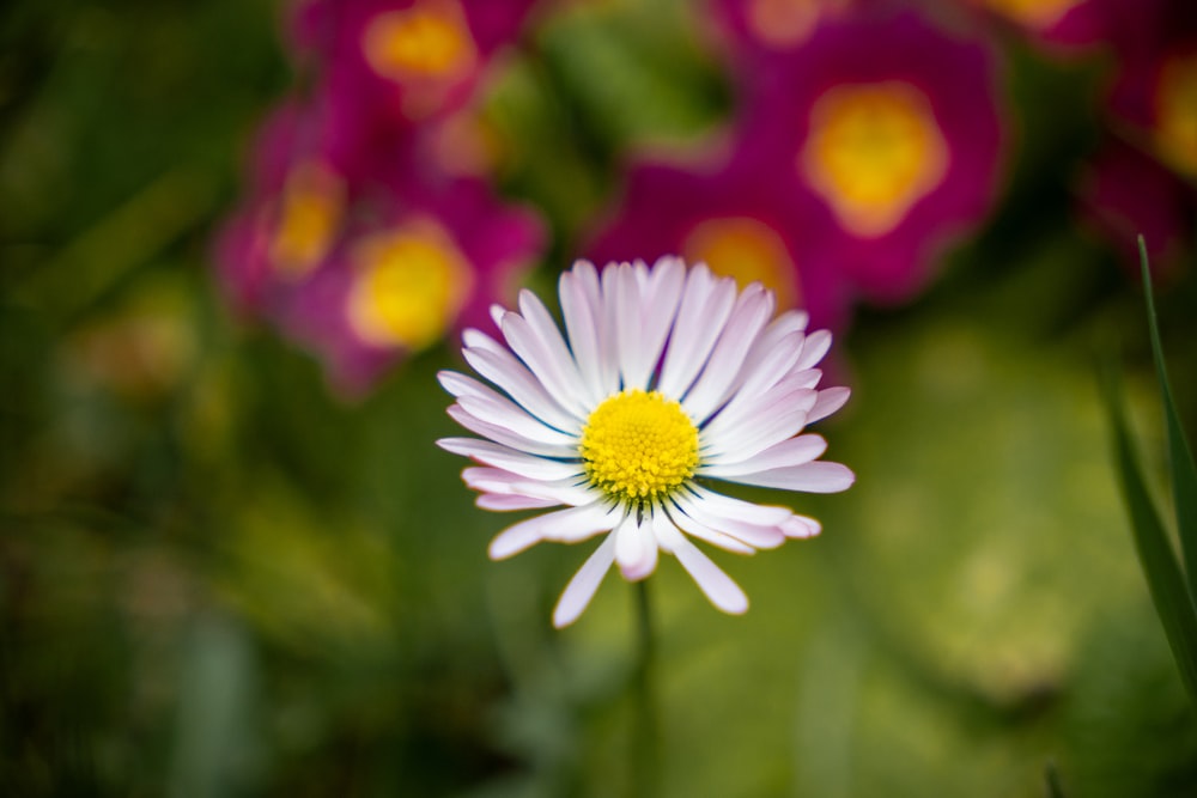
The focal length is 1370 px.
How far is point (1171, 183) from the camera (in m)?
0.138
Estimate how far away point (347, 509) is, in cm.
14.9
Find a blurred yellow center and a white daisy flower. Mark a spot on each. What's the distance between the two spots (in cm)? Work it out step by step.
Blurred yellow center: pixel (873, 153), depth: about 15.7 cm
White daisy flower: pixel (645, 422), depth: about 8.3 cm
Gap across the image: about 4.1 cm
Depth gap = 15.7 - 8.3 = 7.4 cm
Total distance = sqrt(gap across the image^2 + depth gap^2) = sqrt(4.1^2 + 7.4^2) = 8.5 cm
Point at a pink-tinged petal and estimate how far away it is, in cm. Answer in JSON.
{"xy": [510, 458], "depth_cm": 8.0}
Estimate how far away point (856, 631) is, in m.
0.131
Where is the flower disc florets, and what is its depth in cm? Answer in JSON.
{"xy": [638, 446], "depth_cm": 8.2}
